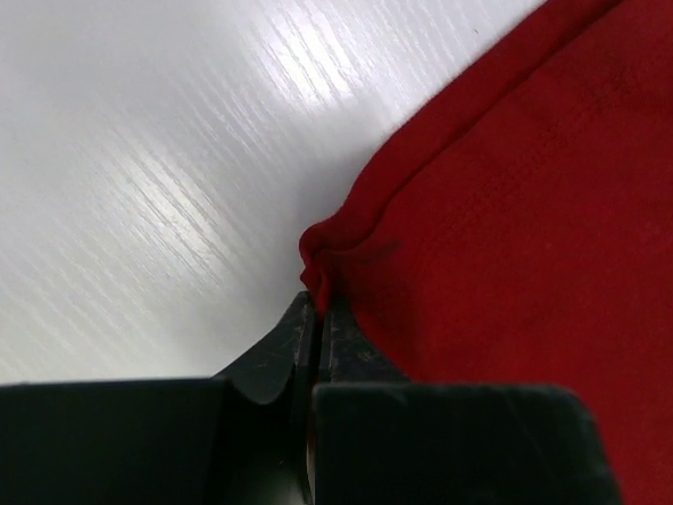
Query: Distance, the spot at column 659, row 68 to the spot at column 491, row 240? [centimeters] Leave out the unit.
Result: 7
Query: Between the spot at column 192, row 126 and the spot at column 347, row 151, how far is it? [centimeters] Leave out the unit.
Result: 5
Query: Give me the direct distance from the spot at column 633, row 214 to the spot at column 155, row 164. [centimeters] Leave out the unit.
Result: 15
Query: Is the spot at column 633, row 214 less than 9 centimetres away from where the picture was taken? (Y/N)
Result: N
